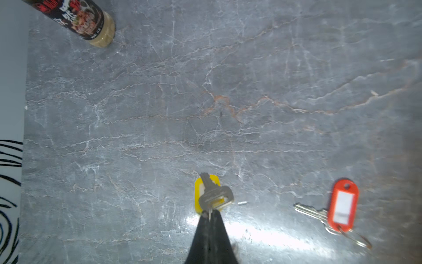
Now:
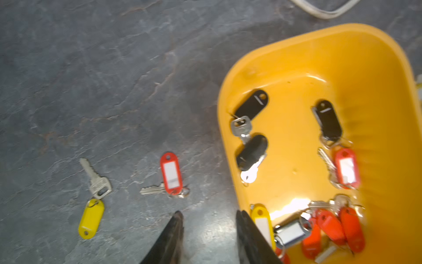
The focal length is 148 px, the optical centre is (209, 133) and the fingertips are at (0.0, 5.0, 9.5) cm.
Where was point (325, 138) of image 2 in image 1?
out of view
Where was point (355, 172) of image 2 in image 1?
out of view
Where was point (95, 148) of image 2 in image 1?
[263, 135]
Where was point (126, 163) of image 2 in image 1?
[291, 167]
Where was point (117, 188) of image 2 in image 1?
[269, 189]
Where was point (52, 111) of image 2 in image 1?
[234, 74]
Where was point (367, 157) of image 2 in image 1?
out of view
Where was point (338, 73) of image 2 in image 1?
out of view
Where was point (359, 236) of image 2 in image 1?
out of view
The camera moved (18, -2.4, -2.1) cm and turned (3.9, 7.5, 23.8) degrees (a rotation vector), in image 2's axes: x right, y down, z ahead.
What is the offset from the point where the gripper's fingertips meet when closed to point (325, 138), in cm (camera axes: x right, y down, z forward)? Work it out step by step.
In image 1: out of view, so can't triangulate
Depth by eye ≈ 18.5 cm
Right of the camera = (x - centre x) × depth / focal length = (325 - 209) × 18.5 / 148 = 14.5 cm
Down from the camera = (y - centre y) × depth / focal length = (138 - 133) × 18.5 / 148 = 0.6 cm
Offset = (right, down, depth) - fingertips = (14.5, 0.6, 18.5) - (0.0, 5.0, 9.5) = (14.5, -4.4, 9.0) cm
Is that point where the fingertips would close? no
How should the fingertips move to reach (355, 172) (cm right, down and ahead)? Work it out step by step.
In image 1: out of view, so can't triangulate
Depth by eye ≈ 18.0 cm
Right of the camera ≈ 17.9 cm
Down from the camera ≈ 4.5 cm
Offset = (right, down, depth) - fingertips = (17.9, 4.5, 18.0) - (0.0, 5.0, 9.5) = (17.9, -0.5, 8.5) cm
Is that point where the fingertips would close? no
